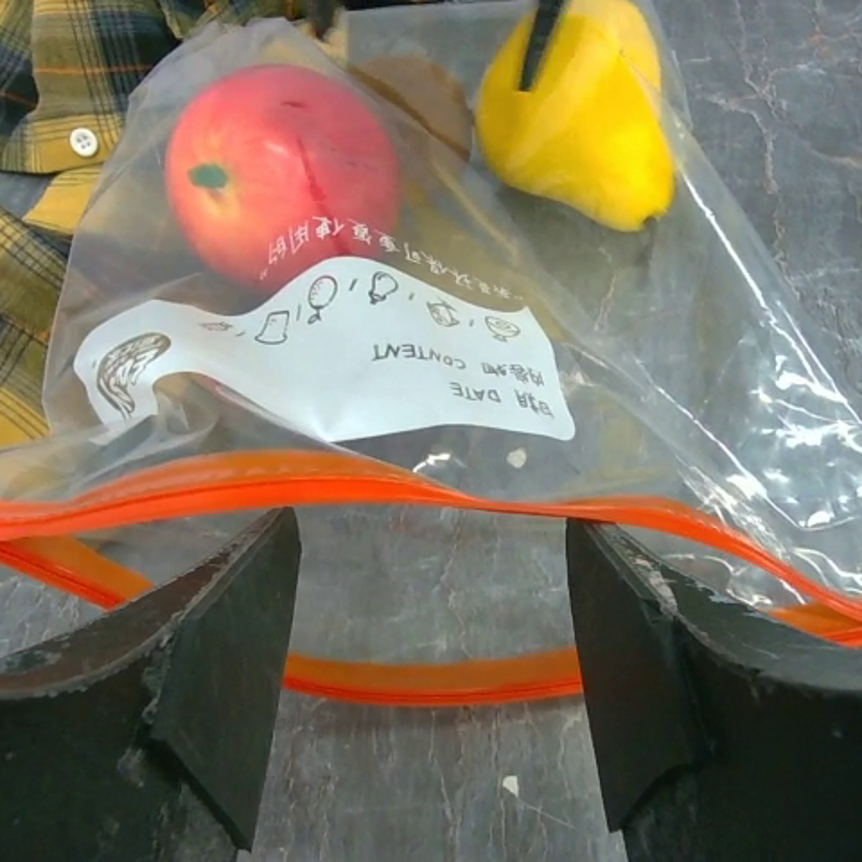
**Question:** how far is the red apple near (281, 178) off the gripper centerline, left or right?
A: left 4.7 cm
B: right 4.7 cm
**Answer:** A

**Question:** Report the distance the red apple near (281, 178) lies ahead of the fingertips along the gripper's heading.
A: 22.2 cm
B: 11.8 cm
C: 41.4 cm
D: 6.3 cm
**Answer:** B

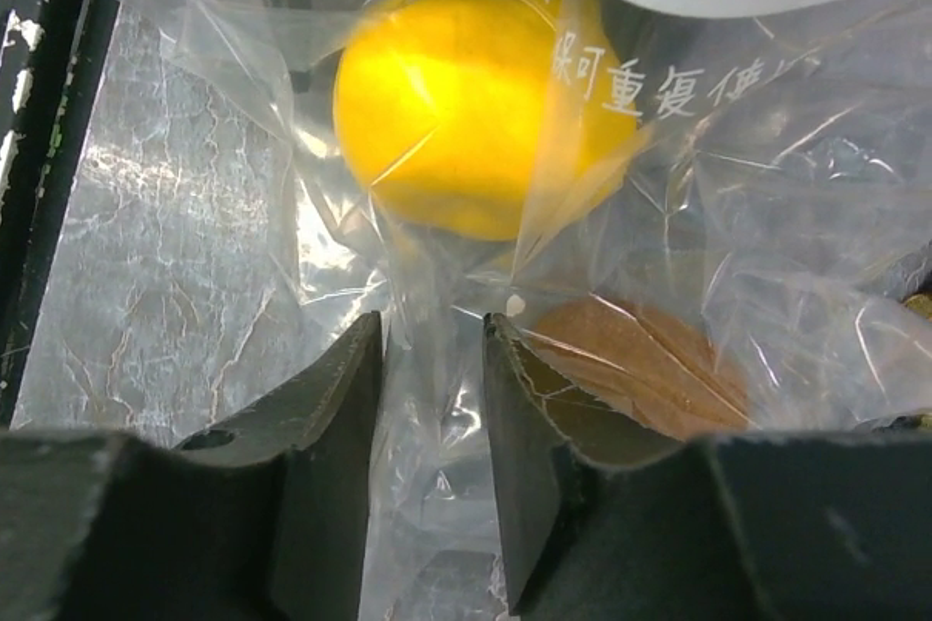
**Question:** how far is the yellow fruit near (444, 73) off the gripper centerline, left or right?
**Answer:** Right 0.3 cm.

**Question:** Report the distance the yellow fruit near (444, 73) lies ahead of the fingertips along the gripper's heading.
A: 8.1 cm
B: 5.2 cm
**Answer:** B

